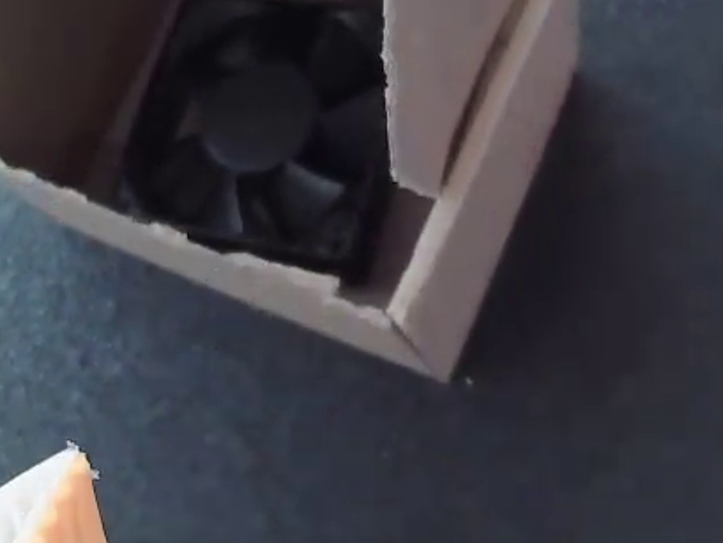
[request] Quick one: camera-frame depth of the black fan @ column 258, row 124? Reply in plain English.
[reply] The black fan @ column 258, row 124 sits about 0.333 meters away.
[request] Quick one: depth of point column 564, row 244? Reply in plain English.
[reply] Point column 564, row 244 sits about 0.331 meters away.
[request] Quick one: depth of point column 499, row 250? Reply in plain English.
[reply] Point column 499, row 250 sits about 0.325 meters away.
